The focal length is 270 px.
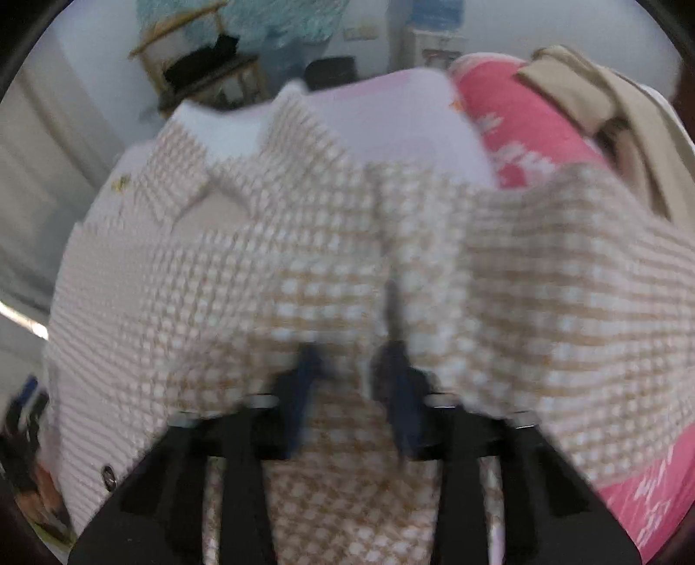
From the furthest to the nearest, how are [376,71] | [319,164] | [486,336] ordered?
1. [376,71]
2. [319,164]
3. [486,336]

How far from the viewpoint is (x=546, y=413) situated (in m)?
0.083

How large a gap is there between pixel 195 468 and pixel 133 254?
209mm

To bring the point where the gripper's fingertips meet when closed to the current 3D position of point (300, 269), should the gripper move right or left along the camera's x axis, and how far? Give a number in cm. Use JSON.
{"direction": "left", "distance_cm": 3.0}

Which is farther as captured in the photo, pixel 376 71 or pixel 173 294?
pixel 376 71

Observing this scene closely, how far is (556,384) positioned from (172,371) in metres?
0.212

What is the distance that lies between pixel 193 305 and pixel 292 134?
14.6 cm

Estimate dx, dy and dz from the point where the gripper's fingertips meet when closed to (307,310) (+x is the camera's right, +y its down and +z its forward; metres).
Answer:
(-0.025, -0.026, 0.008)

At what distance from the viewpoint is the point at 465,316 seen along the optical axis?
0.121 meters

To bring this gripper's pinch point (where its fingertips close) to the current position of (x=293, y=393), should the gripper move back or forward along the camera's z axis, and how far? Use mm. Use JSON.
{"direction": "back", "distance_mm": 43}

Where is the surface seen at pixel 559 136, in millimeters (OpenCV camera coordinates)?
(159, -120, 135)

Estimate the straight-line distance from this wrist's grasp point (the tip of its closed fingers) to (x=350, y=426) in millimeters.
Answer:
31

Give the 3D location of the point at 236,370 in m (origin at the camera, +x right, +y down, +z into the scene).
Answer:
(-0.064, 0.043, 0.132)

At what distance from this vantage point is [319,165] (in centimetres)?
16.4

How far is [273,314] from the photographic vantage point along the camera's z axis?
142 mm

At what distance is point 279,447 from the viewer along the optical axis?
0.067 meters

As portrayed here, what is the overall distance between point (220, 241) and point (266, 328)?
74 millimetres

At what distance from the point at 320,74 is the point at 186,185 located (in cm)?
113.4

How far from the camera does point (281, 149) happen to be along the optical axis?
0.185 m

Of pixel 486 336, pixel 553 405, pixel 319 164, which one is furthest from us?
pixel 319 164

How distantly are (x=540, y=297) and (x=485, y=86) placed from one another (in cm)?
23.9

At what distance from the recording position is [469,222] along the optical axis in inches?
5.44

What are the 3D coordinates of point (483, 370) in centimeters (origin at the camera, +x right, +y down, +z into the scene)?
(6.0, 3.7, 11.0)

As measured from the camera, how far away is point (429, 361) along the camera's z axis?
0.108 meters

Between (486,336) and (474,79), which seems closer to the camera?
(486,336)

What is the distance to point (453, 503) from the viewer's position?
1.72 inches

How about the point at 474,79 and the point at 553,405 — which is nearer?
the point at 553,405
